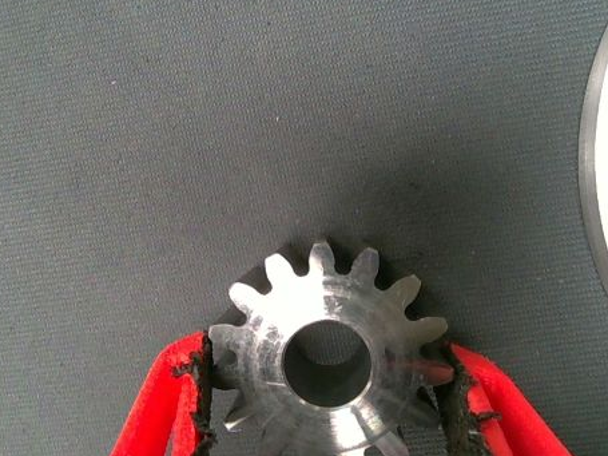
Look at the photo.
the spot at [568, 80] to the planetary gear seen at [322, 363] dist: 76 mm
depth reading for the planetary gear seen at [322, 363]: 102 mm
distance from camera to the spot at [512, 141]: 109 mm
3D distance between the spot at [605, 347] and the spot at [322, 26]: 89 mm
viewer distance to the spot at [102, 355]: 115 mm
the spot at [102, 355]–the spot at [316, 222] distance: 57 mm
